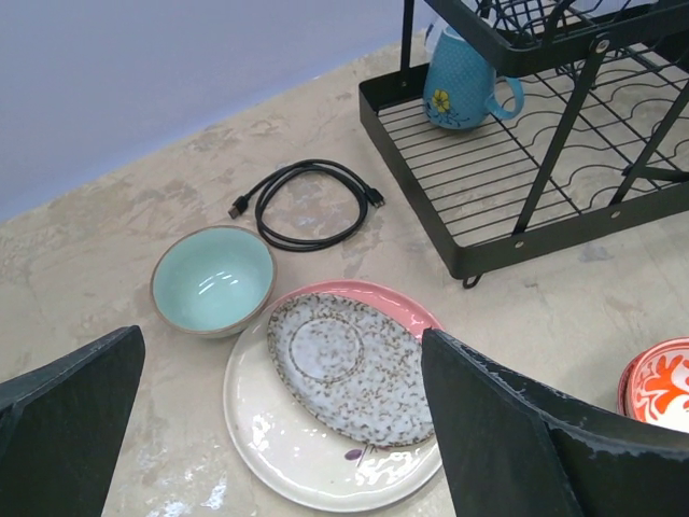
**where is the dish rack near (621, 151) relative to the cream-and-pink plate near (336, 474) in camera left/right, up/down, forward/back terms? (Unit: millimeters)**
right 330 millimetres, up 292 millimetres, forward 145 millimetres

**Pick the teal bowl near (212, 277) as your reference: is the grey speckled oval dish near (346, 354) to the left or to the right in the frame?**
right

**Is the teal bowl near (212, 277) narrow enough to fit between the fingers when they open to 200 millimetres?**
yes

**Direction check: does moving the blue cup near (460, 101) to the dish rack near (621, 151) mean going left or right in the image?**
right

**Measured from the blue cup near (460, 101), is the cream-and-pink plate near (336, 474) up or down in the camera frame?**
down

